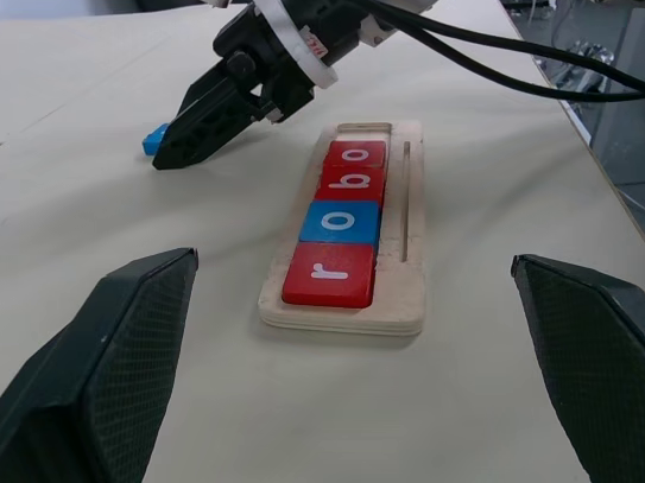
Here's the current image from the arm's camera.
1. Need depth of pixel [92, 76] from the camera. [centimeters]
44.6
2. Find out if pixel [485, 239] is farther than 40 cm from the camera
No.
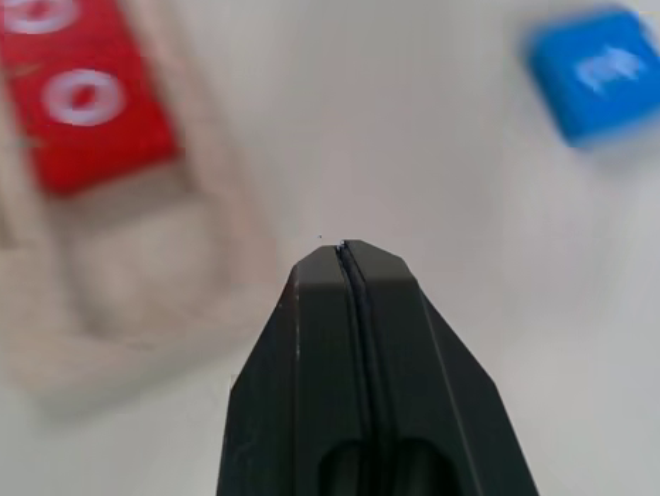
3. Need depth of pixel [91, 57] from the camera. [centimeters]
12.8
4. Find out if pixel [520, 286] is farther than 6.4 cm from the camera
Yes.
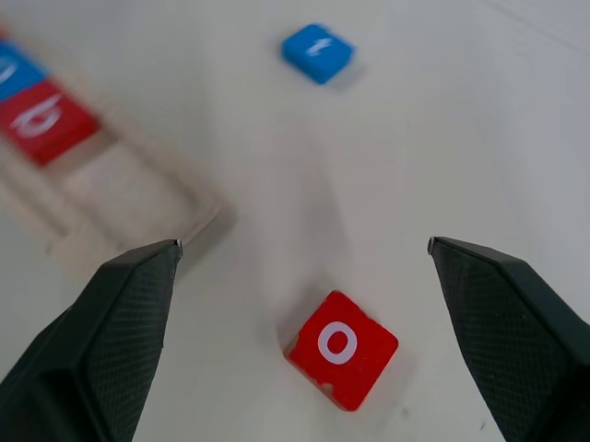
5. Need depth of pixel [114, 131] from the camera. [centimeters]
16.6
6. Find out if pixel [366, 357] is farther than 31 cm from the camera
No.
